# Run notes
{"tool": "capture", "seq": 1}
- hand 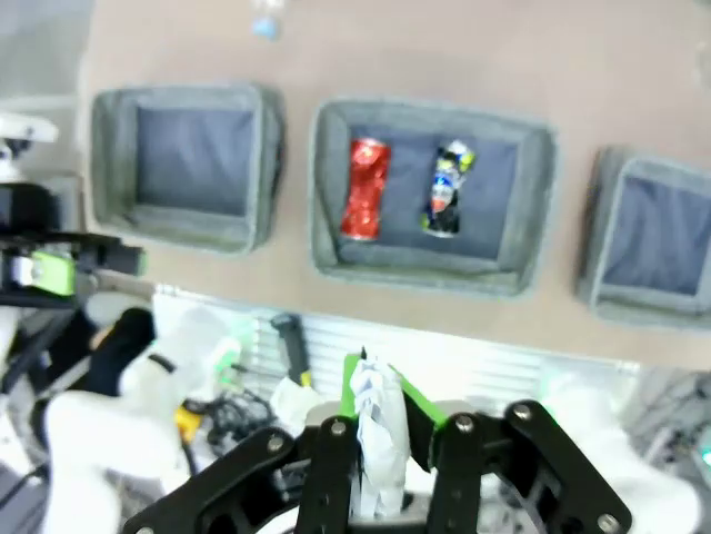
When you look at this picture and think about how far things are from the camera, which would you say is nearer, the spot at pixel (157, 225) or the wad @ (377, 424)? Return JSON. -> {"answer": "wad @ (377, 424)"}
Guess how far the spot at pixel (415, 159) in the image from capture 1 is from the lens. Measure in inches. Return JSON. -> {"answer_in": 20.0}
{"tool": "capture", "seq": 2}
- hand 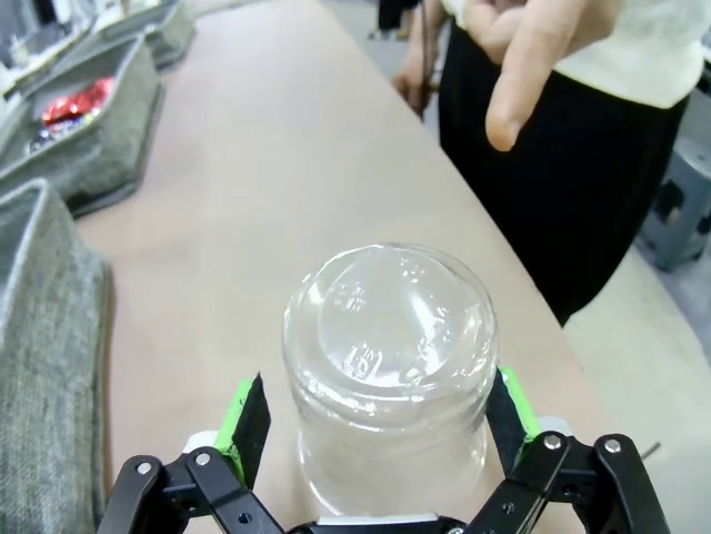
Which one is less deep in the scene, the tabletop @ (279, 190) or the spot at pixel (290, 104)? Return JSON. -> {"answer": "tabletop @ (279, 190)"}
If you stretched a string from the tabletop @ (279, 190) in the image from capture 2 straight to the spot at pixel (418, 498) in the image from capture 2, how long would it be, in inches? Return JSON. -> {"answer_in": 9.6}
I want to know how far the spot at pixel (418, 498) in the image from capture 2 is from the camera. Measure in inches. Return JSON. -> {"answer_in": 5.7}
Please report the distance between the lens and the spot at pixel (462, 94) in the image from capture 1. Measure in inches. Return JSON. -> {"answer_in": 18.5}
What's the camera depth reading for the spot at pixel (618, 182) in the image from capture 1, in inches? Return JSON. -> {"answer_in": 15.4}
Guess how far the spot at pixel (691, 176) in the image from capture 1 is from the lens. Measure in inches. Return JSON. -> {"answer_in": 16.7}
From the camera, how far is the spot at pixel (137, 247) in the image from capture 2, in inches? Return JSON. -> {"answer_in": 11.3}
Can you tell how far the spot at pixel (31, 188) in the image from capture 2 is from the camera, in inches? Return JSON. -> {"answer_in": 8.4}
